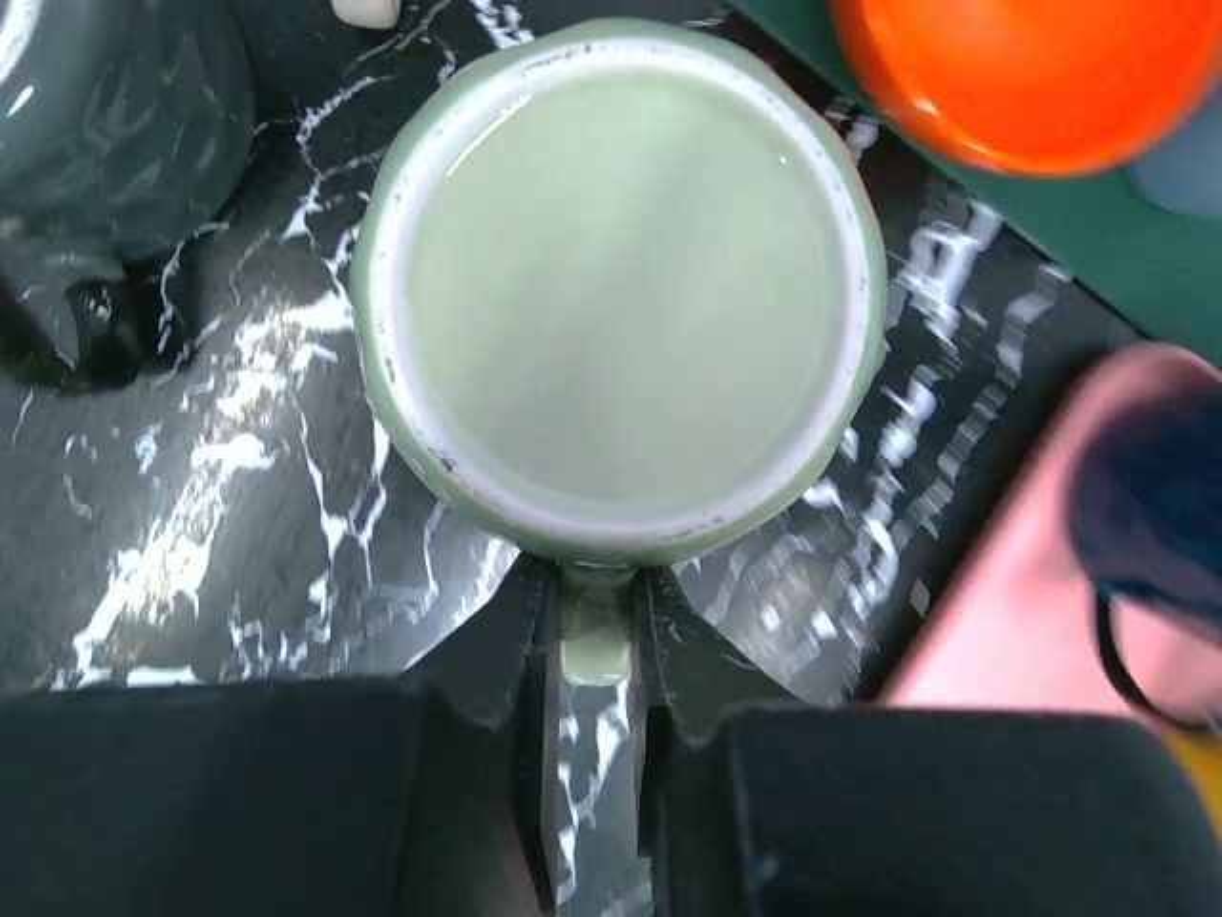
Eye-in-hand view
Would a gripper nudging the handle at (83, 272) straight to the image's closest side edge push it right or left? Left.
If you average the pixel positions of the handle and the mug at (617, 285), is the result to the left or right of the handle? Right.
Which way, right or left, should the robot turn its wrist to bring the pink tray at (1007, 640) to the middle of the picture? Right.
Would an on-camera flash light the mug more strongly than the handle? Yes.
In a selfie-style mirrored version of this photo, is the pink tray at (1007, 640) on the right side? No.
